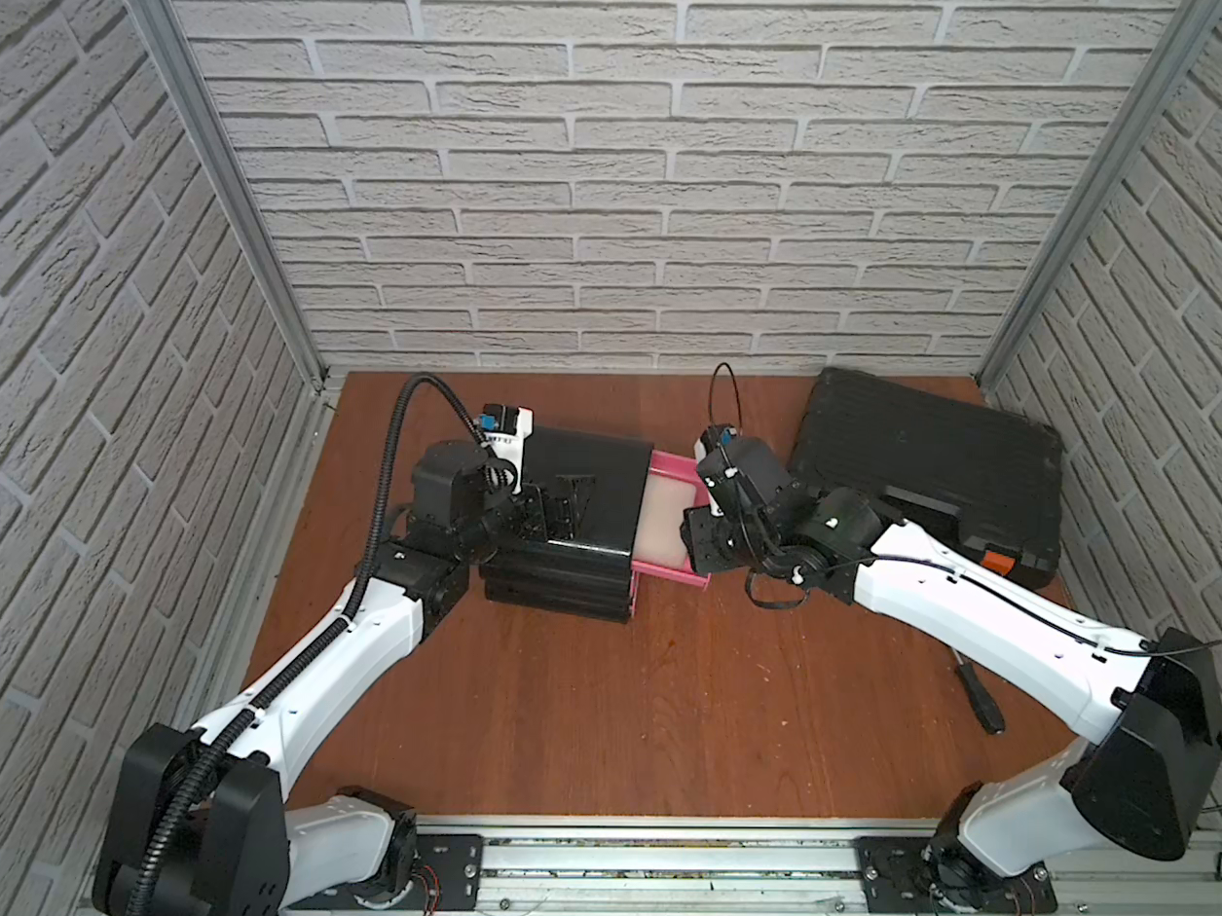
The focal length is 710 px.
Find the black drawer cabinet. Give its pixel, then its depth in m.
(582, 567), 0.812 m
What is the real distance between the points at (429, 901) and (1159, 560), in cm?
94.2
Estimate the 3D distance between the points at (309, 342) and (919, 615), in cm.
105.5
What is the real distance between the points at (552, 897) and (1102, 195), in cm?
112.1
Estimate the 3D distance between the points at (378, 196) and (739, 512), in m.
0.74
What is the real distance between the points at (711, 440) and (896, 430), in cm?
46.4
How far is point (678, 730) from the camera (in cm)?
85.9
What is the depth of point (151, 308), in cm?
83.0
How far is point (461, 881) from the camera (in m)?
0.75
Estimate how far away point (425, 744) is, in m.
0.84
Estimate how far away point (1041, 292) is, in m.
1.09
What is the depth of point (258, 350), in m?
1.10
